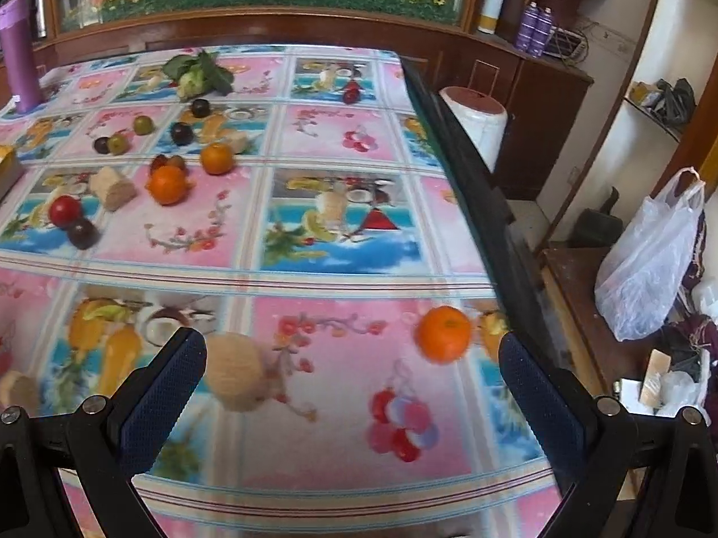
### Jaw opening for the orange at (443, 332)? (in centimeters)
Around 3.4cm.

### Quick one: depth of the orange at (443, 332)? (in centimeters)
Around 19.2cm.

